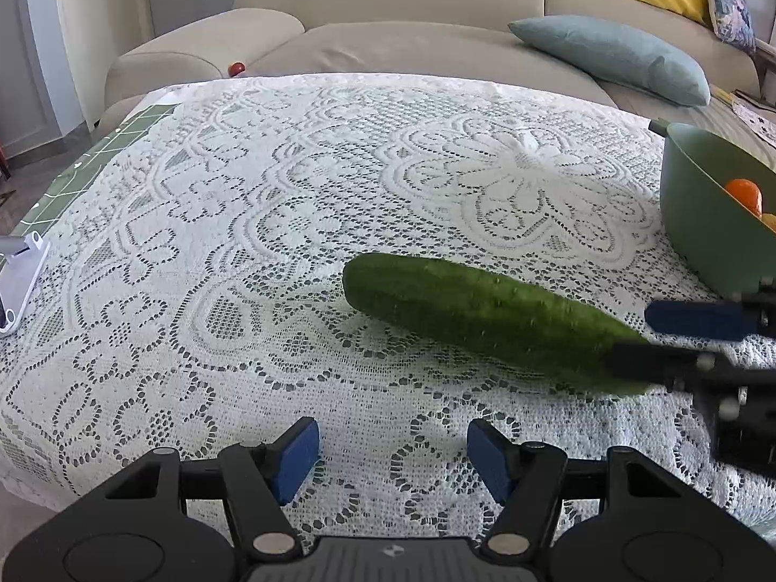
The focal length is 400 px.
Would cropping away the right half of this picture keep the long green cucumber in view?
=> No
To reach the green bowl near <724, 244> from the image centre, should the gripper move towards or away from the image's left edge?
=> Away from
